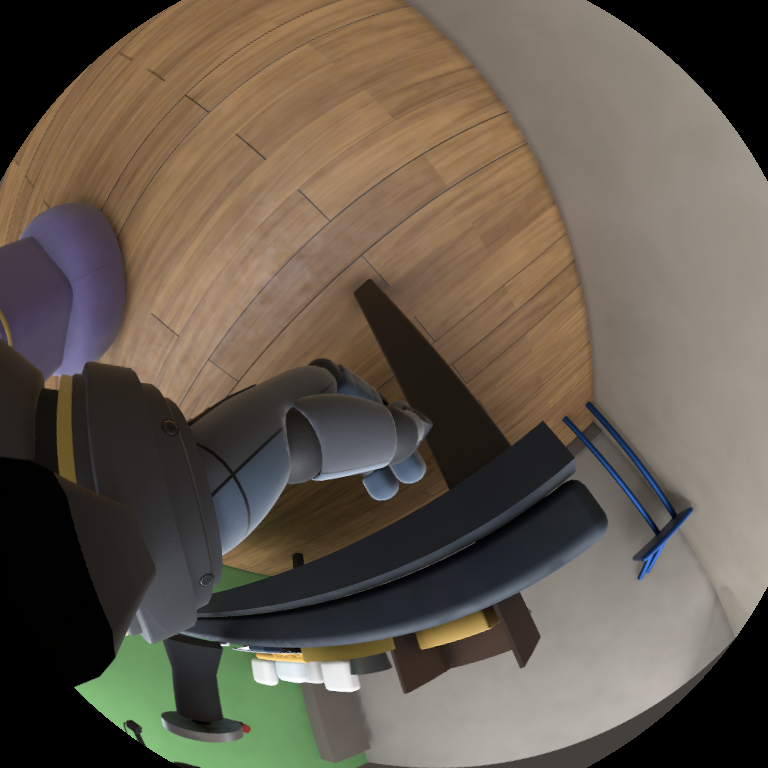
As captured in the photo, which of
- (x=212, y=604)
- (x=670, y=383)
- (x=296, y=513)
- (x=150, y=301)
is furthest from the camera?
(x=296, y=513)

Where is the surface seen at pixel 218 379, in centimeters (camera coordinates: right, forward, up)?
(-56.0, 76.4, 1.5)

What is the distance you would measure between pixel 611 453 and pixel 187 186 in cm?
271.3

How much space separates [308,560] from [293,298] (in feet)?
6.89

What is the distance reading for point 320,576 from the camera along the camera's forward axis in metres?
0.18

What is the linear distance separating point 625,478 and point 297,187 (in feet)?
8.03

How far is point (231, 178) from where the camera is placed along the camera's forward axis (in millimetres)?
447

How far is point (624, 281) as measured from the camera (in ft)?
1.99

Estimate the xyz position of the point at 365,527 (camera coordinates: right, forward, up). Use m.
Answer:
(-0.125, 1.585, -0.970)

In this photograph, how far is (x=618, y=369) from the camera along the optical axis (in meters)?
0.97

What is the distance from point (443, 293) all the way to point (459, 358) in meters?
0.27

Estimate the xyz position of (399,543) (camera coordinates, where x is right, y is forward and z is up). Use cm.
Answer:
(1.1, 16.3, -11.4)

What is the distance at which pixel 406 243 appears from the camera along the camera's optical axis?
0.67m

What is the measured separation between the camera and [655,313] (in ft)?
1.75

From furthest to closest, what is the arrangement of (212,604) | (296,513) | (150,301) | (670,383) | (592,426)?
(592,426)
(296,513)
(670,383)
(150,301)
(212,604)

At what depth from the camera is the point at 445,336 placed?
0.88 meters

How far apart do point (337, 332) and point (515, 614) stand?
2.792 ft

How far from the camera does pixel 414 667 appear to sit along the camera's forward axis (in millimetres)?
306

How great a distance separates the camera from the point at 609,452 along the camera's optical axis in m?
1.45

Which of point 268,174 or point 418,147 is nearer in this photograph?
point 268,174

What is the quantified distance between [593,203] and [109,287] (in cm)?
146.2

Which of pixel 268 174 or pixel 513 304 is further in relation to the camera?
pixel 513 304

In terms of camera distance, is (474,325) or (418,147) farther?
(474,325)
